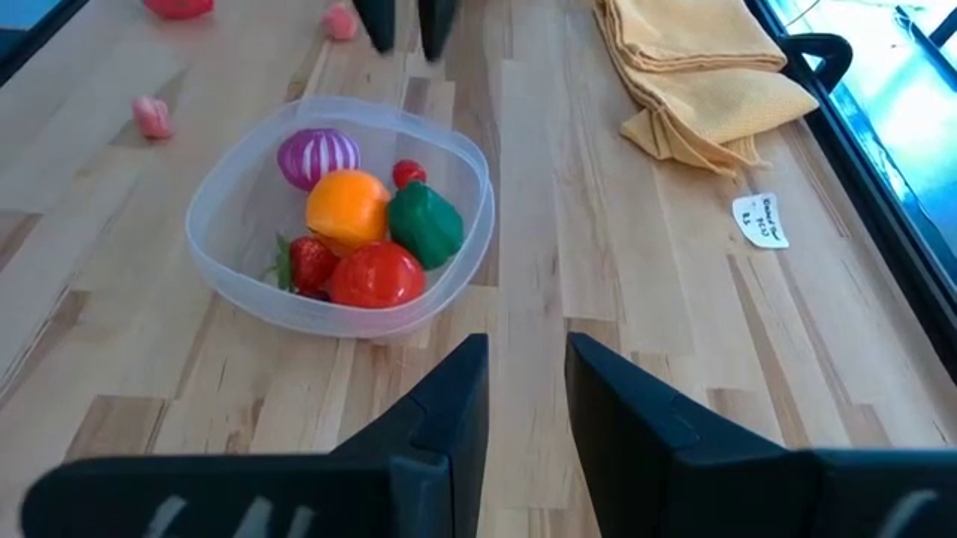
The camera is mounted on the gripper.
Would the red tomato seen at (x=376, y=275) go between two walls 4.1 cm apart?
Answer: No.
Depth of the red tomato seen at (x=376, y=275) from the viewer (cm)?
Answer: 27.6 cm.
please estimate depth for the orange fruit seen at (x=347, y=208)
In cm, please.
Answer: 29.0 cm.
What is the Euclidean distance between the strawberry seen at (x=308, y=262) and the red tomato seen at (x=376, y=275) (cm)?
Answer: 4.9 cm.
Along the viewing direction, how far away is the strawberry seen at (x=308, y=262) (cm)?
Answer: 29.3 cm.
